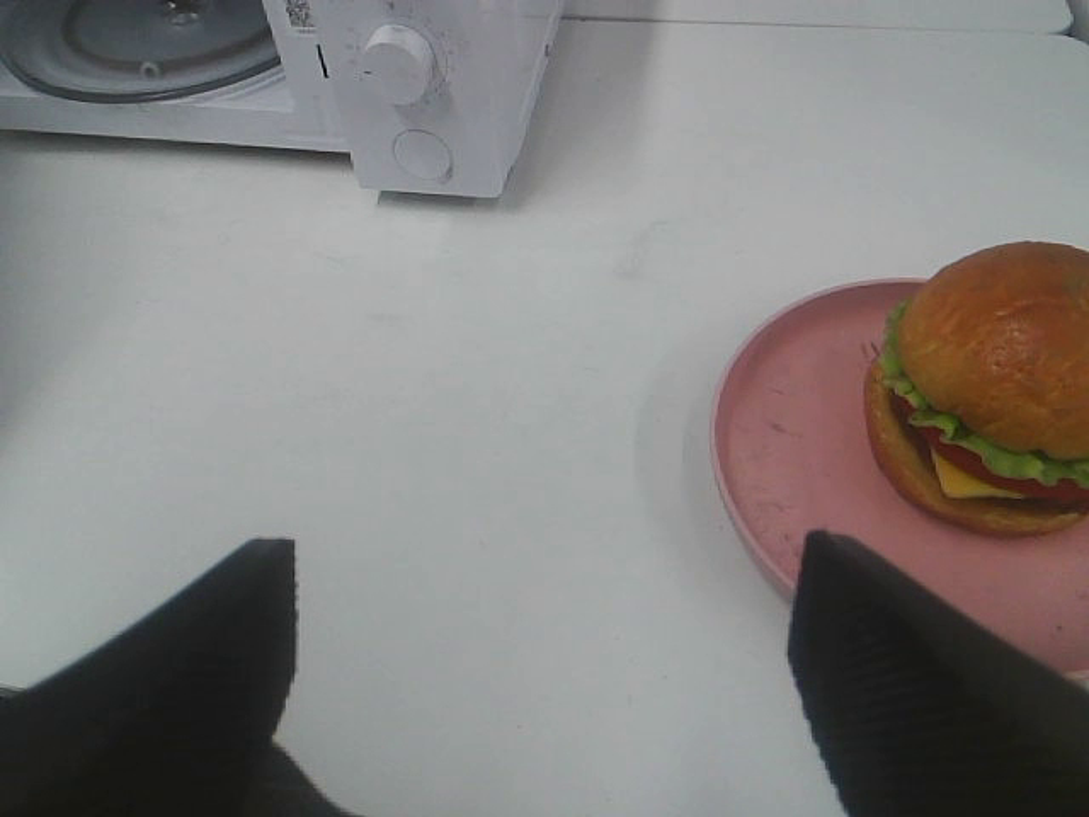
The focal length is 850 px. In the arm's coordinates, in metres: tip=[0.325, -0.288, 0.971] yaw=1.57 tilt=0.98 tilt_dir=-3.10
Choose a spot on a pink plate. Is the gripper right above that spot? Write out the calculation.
Pink plate: at (792, 426)
Where the gripper would land: below the image
Gap right in the image: about 0.112 m
Gap up in the image: about 0.173 m
Image right, in the arm's axes = (cos(yaw), sin(yaw)) = (cos(1.57), sin(1.57)) = (0.001, 1.000)
Image up, in the arm's axes = (-sin(yaw), cos(yaw)) = (-1.000, 0.001)
Move = gap right * image right + gap up * image up = 0.112 * (0.001, 1.000) + 0.173 * (-1.000, 0.001) = (-0.173, 0.112) m
Target = tip + move = (0.325, -0.288) + (-0.173, 0.112) = (0.152, -0.176) m
Length of the move = sqrt((-0.173)^2 + 0.112^2) = 0.206 m
Lined up (within 0.02 m)? 0.206 >= 0.02, so no
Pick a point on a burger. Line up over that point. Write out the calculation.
Burger: at (987, 390)
Where the gripper would land: below the image
Gap right in the image: about 0.158 m
Gap up in the image: about 0.132 m
Image right, in the arm's axes = (cos(yaw), sin(yaw)) = (cos(1.57), sin(1.57)) = (0.001, 1.000)
Image up, in the arm's axes = (-sin(yaw), cos(yaw)) = (-1.000, 0.001)
Move = gap right * image right + gap up * image up = 0.158 * (0.001, 1.000) + 0.132 * (-1.000, 0.001) = (-0.132, 0.158) m
Target = tip + move = (0.325, -0.288) + (-0.132, 0.158) = (0.193, -0.130) m
Length of the move = sqrt((-0.132)^2 + 0.158^2) = 0.206 m
Lined up to begin with (within 0.02 m)? 0.206 >= 0.02, so no
